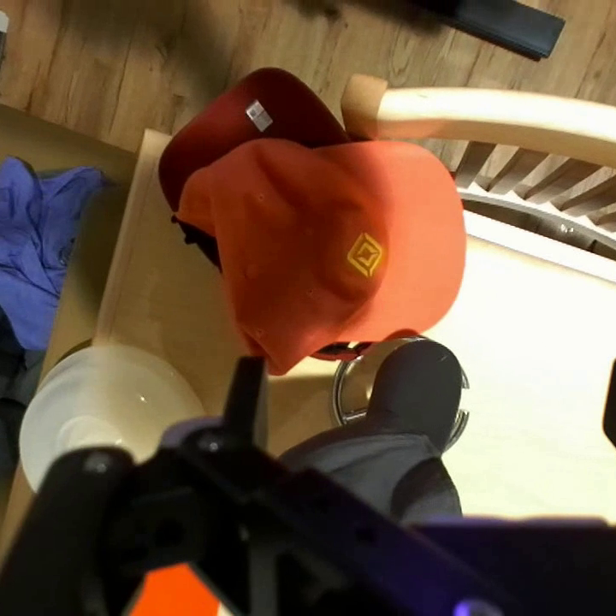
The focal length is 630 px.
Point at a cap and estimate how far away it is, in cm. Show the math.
Position in the image: (334, 219)
Endpoints: (222, 270), (458, 199)
Size in pixels = √((458 - 222)² + (270 - 199)²) = 246 px
Physical size ≈ 21.3 cm
Distance = focal length · physical size / size in pixels = 630 · 21.3 / 246 = 54.5 cm
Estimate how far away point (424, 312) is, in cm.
55.1
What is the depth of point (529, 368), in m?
0.590
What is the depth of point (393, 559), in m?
0.079
